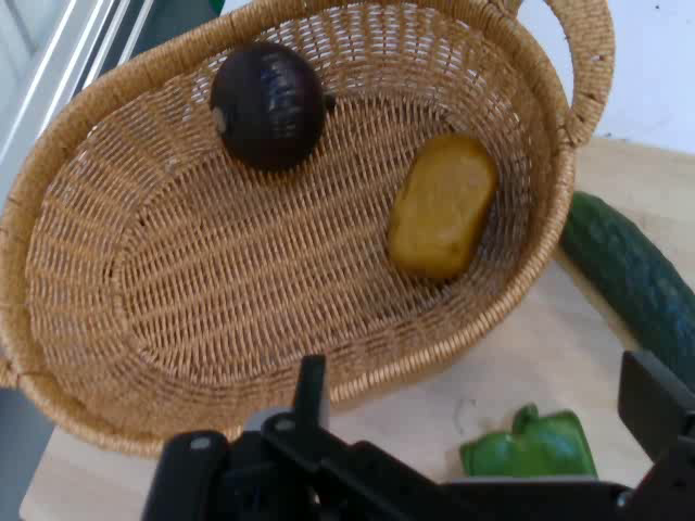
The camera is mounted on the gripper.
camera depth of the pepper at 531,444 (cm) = 33.7
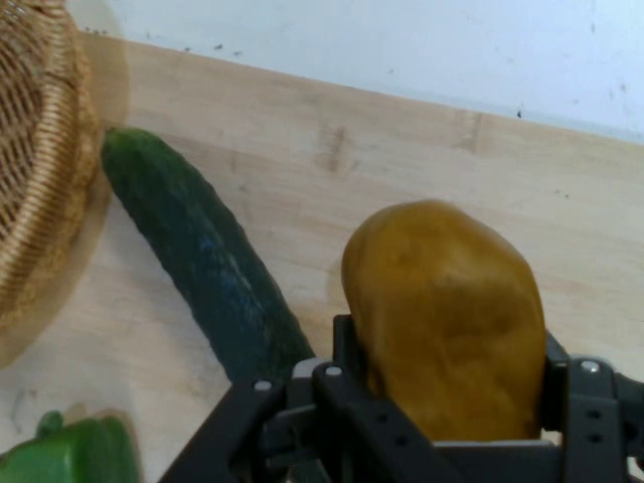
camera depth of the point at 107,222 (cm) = 32.8
